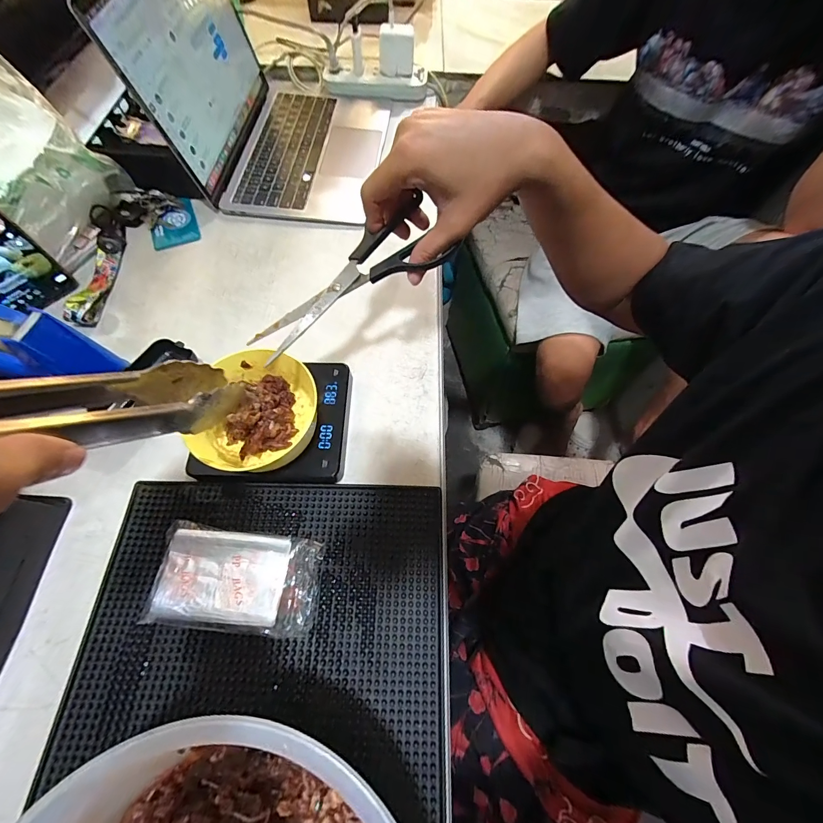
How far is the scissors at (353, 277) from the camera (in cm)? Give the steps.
Opposite edges: (248, 345), (422, 200)
Physical span across the view ≈ 18.9 cm
Span in pixels = √((422 - 248)² + (345 - 200)²) = 226 px
Focal length ≈ 360 px
Distance = focal length · physical span / span in pixels = 360 · 18.9 / 226 = 30.1 cm
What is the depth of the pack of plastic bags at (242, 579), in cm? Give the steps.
Opposite edges: (158, 571), (319, 591)
Physical span across the view ≈ 13.9 cm
Span in pixels = √((319 - 158)² + (591 - 571)²) = 162 px
Distance = focal length · physical span / span in pixels = 360 · 13.9 / 162 = 30.9 cm
